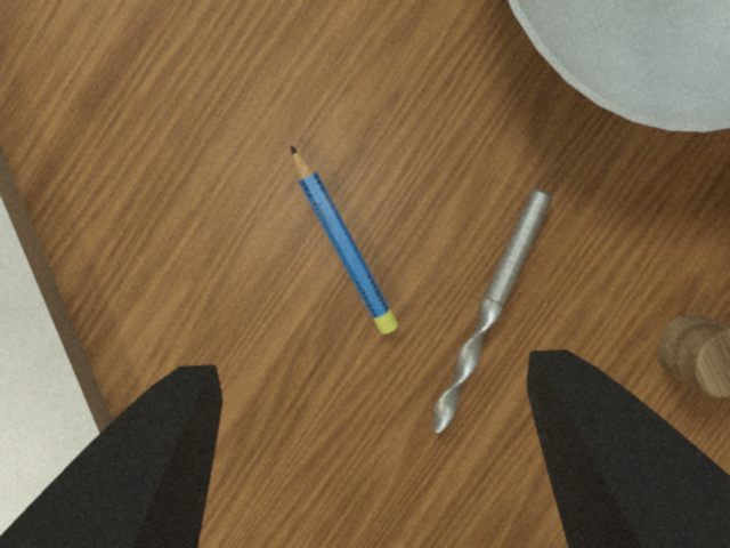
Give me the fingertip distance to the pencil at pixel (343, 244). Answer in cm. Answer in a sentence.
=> From the fingertips, the distance to the pencil at pixel (343, 244) comes to 13.9 cm.
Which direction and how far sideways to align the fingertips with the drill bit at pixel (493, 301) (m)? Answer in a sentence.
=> The horizontal offset in the image from the tool tip to the drill bit at pixel (493, 301) is 0.059 m to the right.
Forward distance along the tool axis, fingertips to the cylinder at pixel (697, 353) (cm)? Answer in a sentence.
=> The approach-axis offset between the TCP and the cylinder at pixel (697, 353) is 12.0 cm.
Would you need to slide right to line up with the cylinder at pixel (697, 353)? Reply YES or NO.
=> YES.
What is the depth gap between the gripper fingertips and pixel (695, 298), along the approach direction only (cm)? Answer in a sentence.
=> Depth-wise, along the approach, pixel (695, 298) lies in front of the fingers by 15.5 cm.
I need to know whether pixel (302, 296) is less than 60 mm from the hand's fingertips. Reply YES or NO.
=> NO.
